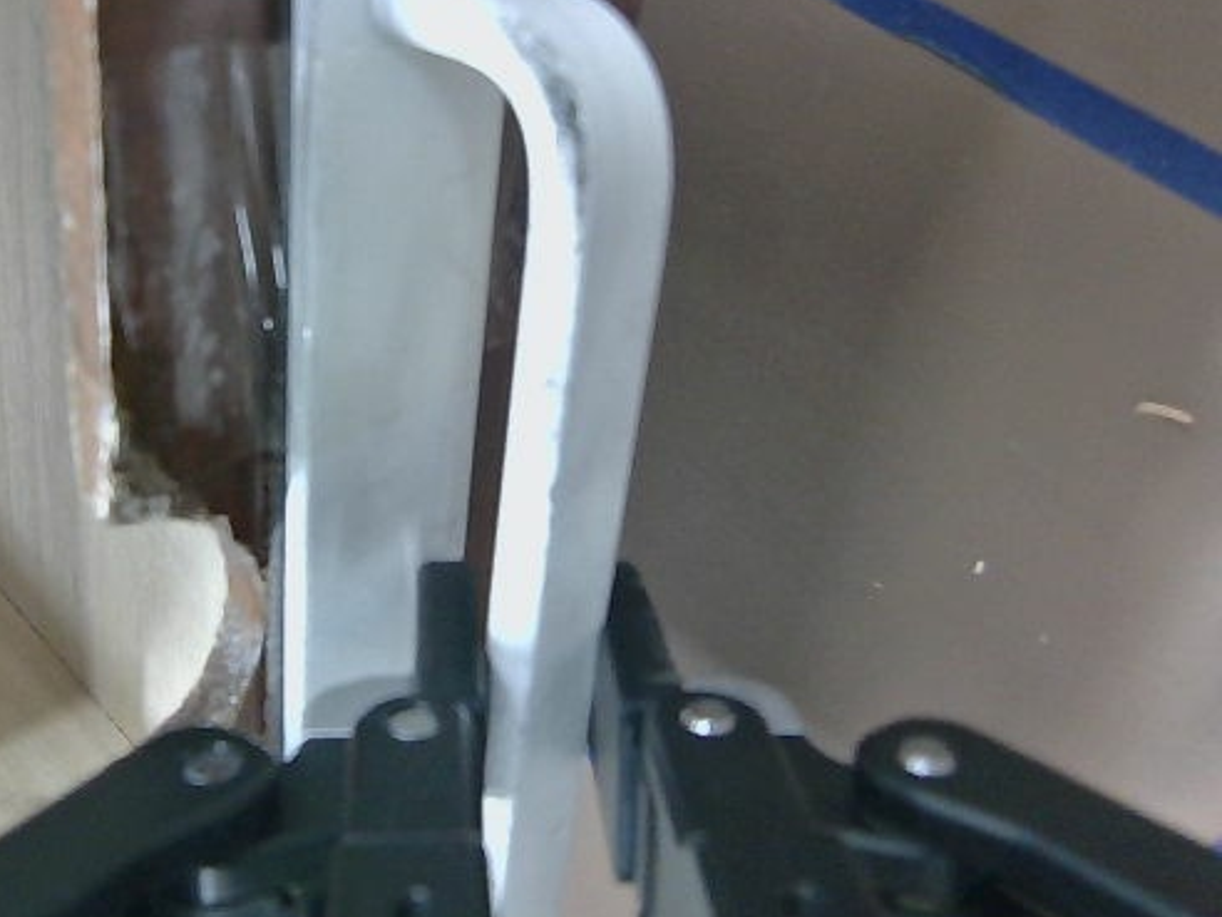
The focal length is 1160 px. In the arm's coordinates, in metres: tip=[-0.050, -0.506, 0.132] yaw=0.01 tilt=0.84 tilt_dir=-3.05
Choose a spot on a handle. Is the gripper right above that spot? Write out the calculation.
Handle: pixel (589, 369)
Spot straight below the gripper: (992, 405)
Gap right in the picture ≈ 0.029 m, after correcting for the viewing angle (in raw pixels, the point is left of the landing spot)
Gap up in the picture ≈ 0.048 m
Picture right, in the arm's axes = (cos(yaw), sin(yaw)) = (cos(0.01), sin(0.01)) = (1.000, 0.010)
Picture up, in the arm's axes = (-sin(yaw), cos(yaw)) = (-0.010, 1.000)
Move = gap right × picture right + gap up × picture up = 0.029 × (1.000, 0.010) + 0.048 × (-0.010, 1.000) = (0.029, 0.048) m
Target = tip + move = (-0.050, -0.506) + (0.029, 0.048) = (-0.021, -0.458) m
Distance to move = √(0.029² + 0.048²) = 0.056 m
Lined up (within 0.02 m)? 0.056 ≥ 0.02, so no
